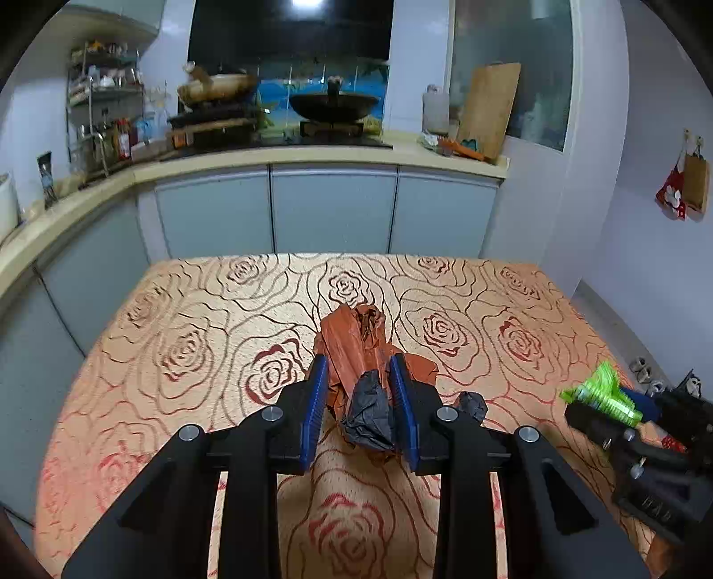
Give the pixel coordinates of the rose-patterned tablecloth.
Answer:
(200, 334)

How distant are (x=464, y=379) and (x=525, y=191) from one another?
0.747 m

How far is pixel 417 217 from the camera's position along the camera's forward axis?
821mm

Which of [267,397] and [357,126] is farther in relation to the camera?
[357,126]

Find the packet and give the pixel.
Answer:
[602,394]

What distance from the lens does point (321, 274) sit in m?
0.343

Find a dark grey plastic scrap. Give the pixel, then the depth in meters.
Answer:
(370, 412), 0.093 meters

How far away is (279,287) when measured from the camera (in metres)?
0.317

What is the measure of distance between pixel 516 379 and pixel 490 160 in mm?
847

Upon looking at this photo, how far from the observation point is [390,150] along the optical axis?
27.80 inches

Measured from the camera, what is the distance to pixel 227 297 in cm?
29.6

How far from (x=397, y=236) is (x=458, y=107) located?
73.5 centimetres

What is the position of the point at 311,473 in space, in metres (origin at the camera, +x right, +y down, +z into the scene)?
(-0.030, 0.118, 0.154)

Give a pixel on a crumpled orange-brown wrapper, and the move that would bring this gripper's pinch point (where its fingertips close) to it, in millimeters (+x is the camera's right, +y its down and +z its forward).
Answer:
(352, 348), offset (-1, -12, -13)

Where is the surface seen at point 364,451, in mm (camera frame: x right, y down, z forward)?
(6, 109, 170)

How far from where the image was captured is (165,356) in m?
0.215

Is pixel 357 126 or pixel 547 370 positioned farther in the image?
pixel 357 126

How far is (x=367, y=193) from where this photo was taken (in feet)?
2.460

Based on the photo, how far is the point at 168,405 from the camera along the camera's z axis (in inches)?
6.91

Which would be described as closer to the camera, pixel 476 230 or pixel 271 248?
pixel 271 248

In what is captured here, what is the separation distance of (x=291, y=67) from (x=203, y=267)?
1.081 m
